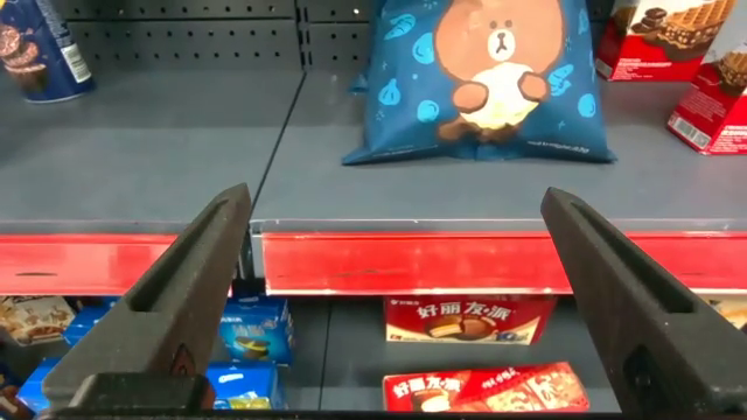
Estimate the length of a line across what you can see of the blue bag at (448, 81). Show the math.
True size ~ 16.2 cm
Edges: (369, 82), (596, 80)
Size in pixels = sqrt((596 - 369)**2 + (82 - 80)**2) = 227 px
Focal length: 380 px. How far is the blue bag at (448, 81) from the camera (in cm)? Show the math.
Depth = focal length * true size / size in pixels = 380 * 16.2 / 227 = 27.1 cm
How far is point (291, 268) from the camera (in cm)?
24.6
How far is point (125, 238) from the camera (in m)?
0.244
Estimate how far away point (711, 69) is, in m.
0.303
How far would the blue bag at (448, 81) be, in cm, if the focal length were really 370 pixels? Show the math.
Depth = focal length * true size / size in pixels = 370 * 16.2 / 227 = 26.4 cm
